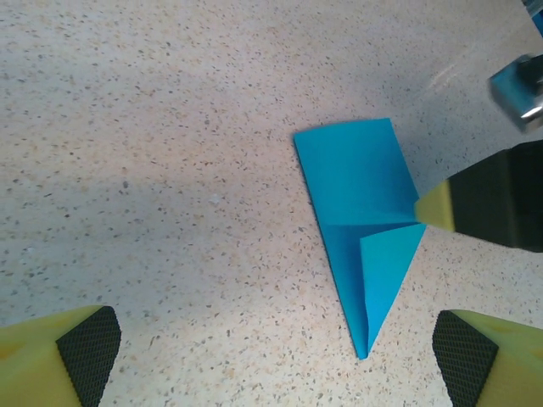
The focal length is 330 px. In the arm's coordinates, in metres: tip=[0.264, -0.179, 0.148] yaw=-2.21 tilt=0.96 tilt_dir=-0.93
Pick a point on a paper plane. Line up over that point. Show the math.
Paper plane: at (361, 229)
Where the gripper would land: (194, 339)
Offset right in the image ≈ 0.127 m
Offset up in the image ≈ 0.088 m
Image right, in the arm's axes = (cos(yaw), sin(yaw)) = (cos(-2.21), sin(-2.21)) = (-0.597, -0.803)
Image up, in the arm's axes = (-sin(yaw), cos(yaw)) = (0.803, -0.597)
Move = offset right × image right + offset up × image up = 0.127 × (-0.597, -0.803) + 0.088 × (0.803, -0.597) = (-0.005, -0.155) m
Goal = tip + move = (0.264, -0.179) + (-0.005, -0.155) = (0.259, -0.334) m
Distance to move = √((-0.005)² + (-0.155)²) = 0.155 m
Lined up already (within 0.02 m)? 0.155 ≥ 0.02, so no
